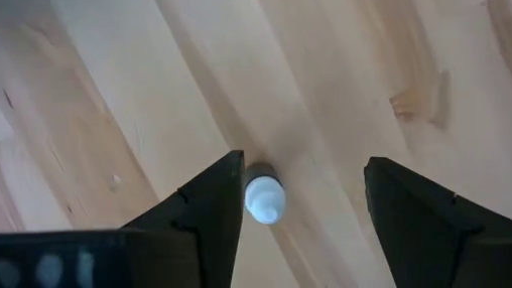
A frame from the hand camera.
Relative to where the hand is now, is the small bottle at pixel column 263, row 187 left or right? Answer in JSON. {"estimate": "left"}
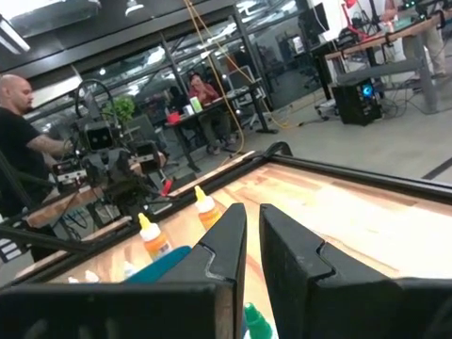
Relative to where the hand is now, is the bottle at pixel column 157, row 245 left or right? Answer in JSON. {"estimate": "left"}
